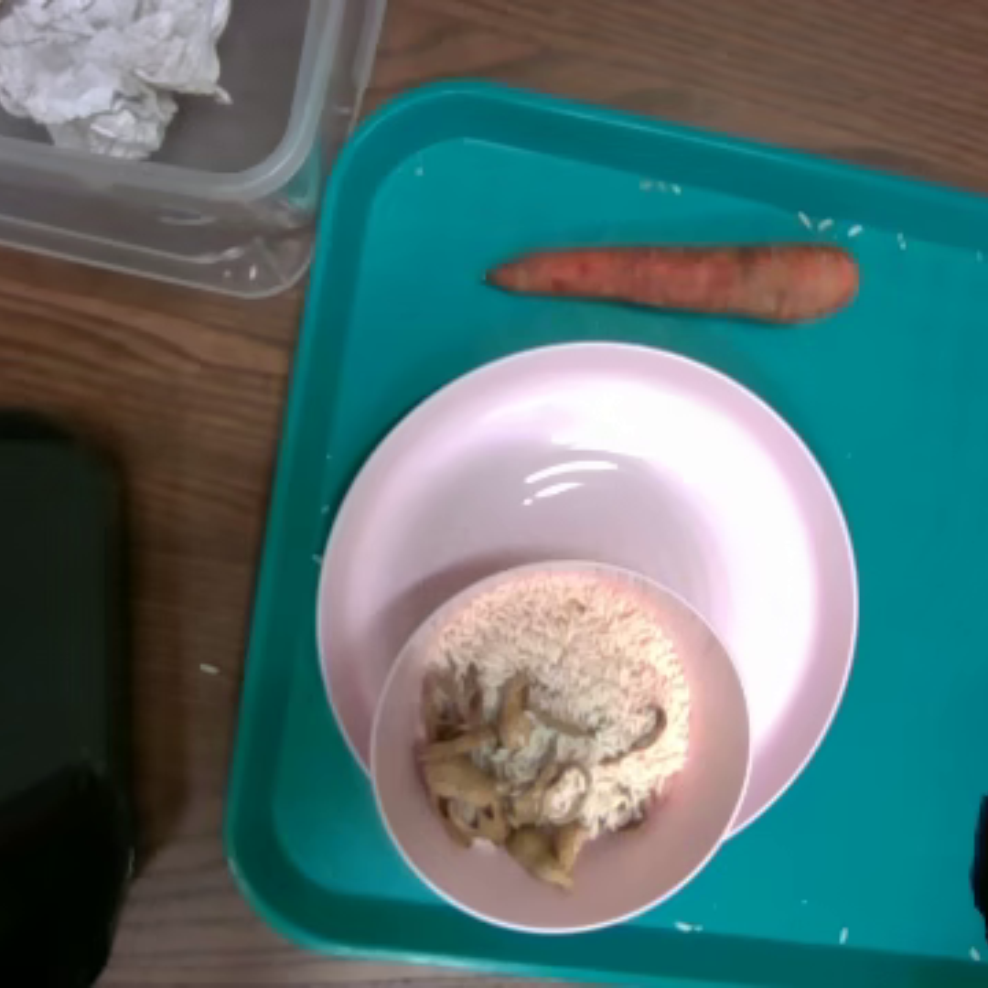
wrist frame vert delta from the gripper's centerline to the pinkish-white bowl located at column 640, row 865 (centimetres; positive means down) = 17.2
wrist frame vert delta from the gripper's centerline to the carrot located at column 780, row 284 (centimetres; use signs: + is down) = -0.6
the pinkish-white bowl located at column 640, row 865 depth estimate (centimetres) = 30.0
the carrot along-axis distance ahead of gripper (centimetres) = 22.5
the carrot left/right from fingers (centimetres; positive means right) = 7.5
